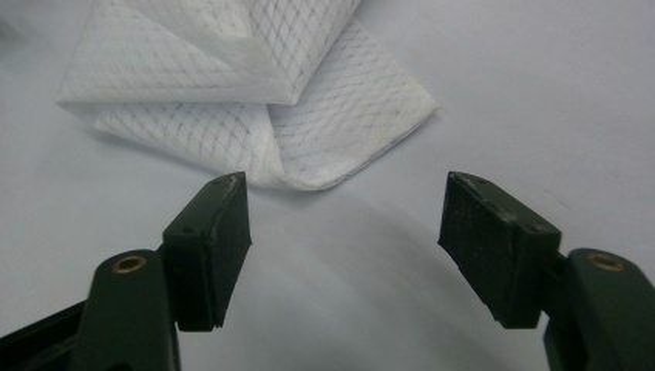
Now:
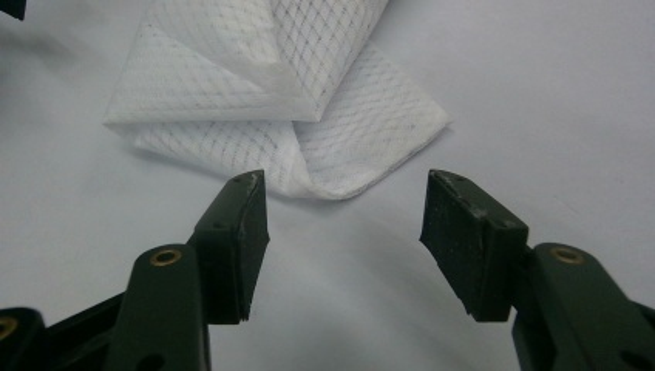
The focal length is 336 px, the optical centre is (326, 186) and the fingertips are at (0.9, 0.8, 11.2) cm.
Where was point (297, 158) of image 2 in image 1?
[270, 145]
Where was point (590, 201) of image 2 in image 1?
[584, 196]
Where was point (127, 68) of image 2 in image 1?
[82, 41]
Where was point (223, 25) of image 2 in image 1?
out of view
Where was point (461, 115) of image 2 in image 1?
[449, 101]
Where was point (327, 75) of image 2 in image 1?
[305, 54]
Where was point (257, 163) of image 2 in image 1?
[226, 149]
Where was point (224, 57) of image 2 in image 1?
[188, 30]
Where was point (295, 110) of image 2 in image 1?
[269, 92]
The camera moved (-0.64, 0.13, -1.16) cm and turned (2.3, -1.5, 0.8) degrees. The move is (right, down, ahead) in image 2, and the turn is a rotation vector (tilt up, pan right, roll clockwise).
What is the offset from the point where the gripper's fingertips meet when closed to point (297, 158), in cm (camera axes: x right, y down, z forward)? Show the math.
In image 1: (270, 145)
Lens distortion: small
Without the rotation = (270, 145) rotated by (-2.3, 1.5, -0.8) degrees = (279, 159)
Disparity in x = 279 - 297 = -18 px
Pixels from centre = 279 - 326 = -47 px
Depth = (focal length * move right - pixels from centre * move ahead) / disparity = (336 * (-0.64) - (-47) * (-1.16)) / (-18) = (-215.04 - 54.52) / (-18) = -269.56 / (-18) = 15.0 cm
Right of the camera = (x - centre x) * depth / focal length = (297 - 326) * 15.0 / 336 = -1.3 cm
Down from the camera = (y - centre y) * depth / focal length = (158 - 186) * 15.0 / 336 = -1.2 cm
Offset = (right, down, depth) - fingertips = (-1.3, -1.2, 15.0) - (0.9, 0.8, 11.2) = (-2.2, -2.0, 3.8) cm
Is that point where the fingertips would close? no
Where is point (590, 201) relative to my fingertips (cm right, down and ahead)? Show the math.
In image 1: (584, 196)
Lens distortion: small
Without the rotation = (584, 196) rotated by (-2.3, 1.5, -0.8) degrees = (599, 206)
Disparity in x = 599 - 590 = 9 px, too small to triangulate
Depth by eye ≈ 13.4 cm
Right of the camera ≈ 10.7 cm
Down from the camera ≈ 0.6 cm
Offset = (right, down, depth) - fingertips = (10.7, 0.6, 13.4) - (0.9, 0.8, 11.2) = (9.8, -0.2, 2.2) cm
Is that point where the fingertips would close? no
